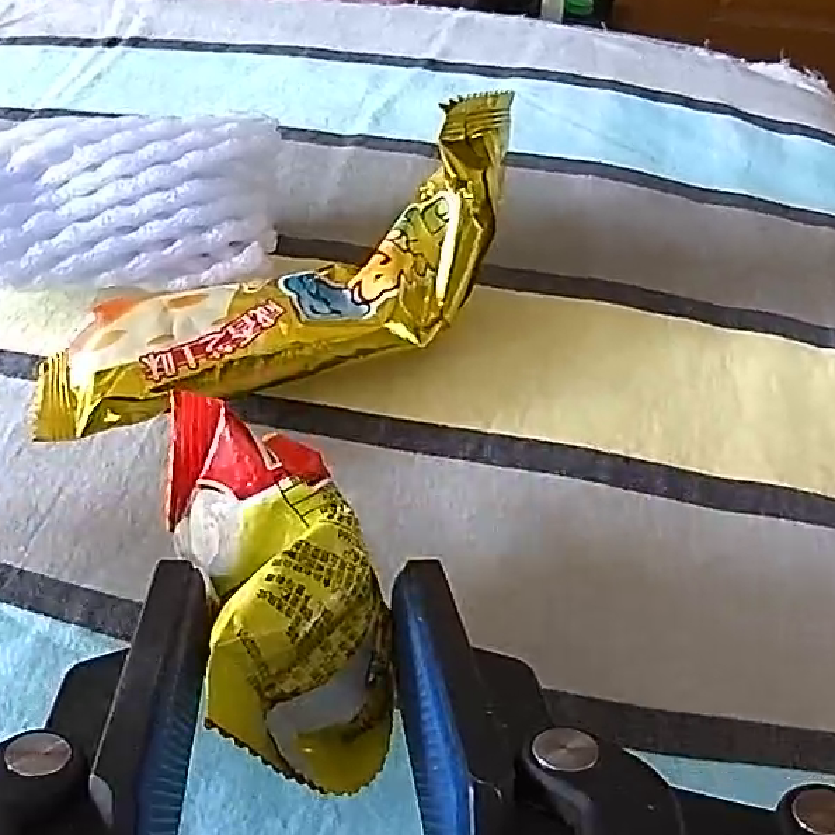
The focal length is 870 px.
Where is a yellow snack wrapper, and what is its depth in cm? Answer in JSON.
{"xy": [214, 340], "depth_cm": 16.4}
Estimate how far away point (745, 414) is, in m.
0.166
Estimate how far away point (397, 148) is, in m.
0.238
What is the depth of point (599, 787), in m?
0.070
